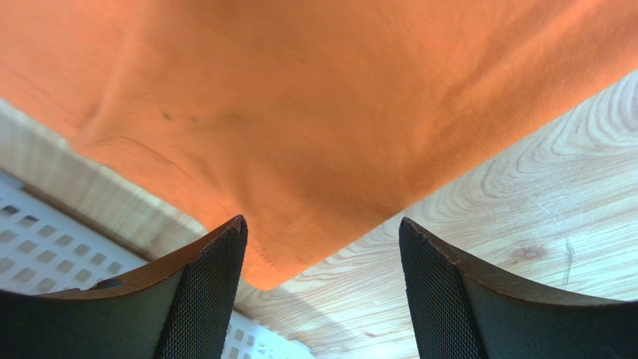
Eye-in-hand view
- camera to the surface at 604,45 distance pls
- Approximately 9.9 cm
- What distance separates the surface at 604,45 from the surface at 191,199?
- Approximately 18.7 cm
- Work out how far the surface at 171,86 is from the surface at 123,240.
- Approximately 13.7 cm
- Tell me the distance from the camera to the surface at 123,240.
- Approximately 22.1 cm
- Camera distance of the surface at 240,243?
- Approximately 13.6 cm
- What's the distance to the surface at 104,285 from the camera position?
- Approximately 7.2 cm
